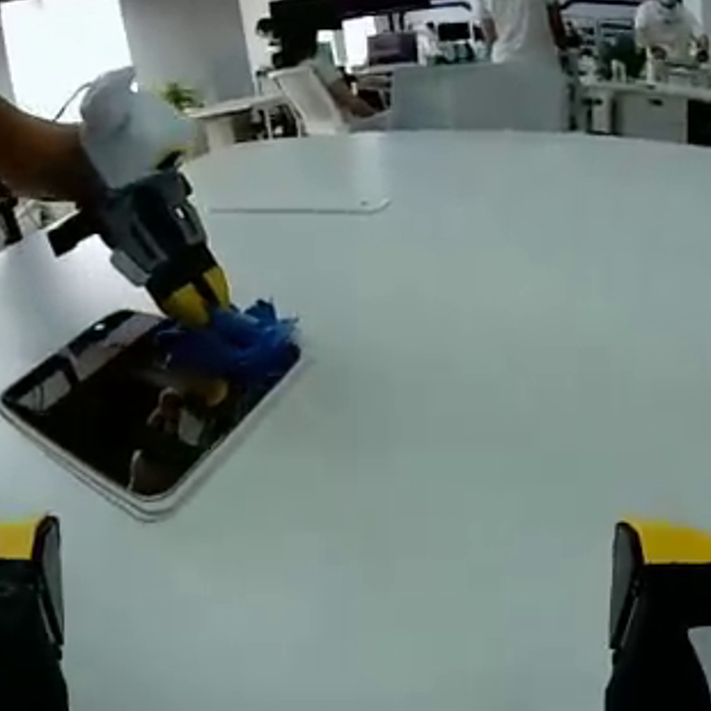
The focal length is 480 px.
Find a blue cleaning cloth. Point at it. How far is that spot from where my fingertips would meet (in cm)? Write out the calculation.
Where the fingertips would meet: pixel (344, 509), depth ≈ 12.8 cm
Blue cleaning cloth: pixel (246, 347), depth ≈ 33.0 cm
Ahead = object depth − fingertip depth = 33.0 − 12.8 = 20.2 cm
Right of the fingertips ≈ -5.1 cm
Down from the fingertips ≈ -3.1 cm
Distance = √(ahead² + right² + down²) = √(20.2² + (-5.1)² + (-3.1)²) = 21.1 cm
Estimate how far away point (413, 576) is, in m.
0.17
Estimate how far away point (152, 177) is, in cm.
33.6
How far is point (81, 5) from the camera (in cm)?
349.7
